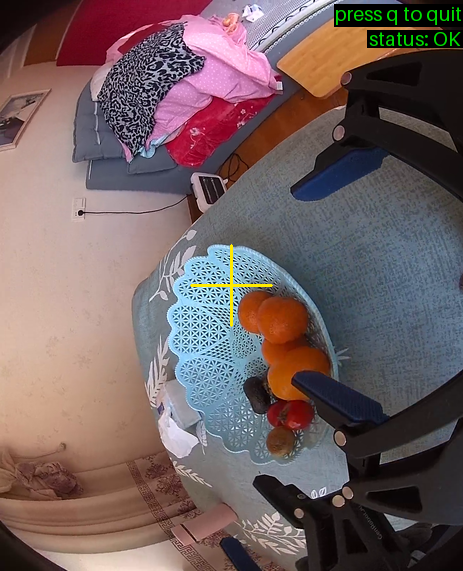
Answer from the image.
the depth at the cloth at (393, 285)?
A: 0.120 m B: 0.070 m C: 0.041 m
A: 0.120 m

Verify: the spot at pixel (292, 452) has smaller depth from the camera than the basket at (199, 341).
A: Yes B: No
A: Yes

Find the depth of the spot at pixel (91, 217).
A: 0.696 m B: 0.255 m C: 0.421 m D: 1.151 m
D: 1.151 m

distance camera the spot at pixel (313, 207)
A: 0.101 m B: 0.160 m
B: 0.160 m

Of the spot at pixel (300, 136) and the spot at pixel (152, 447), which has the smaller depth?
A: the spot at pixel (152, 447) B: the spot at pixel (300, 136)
B: the spot at pixel (300, 136)

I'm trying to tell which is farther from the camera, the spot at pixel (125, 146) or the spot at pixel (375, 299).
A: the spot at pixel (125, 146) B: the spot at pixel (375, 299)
A: the spot at pixel (125, 146)

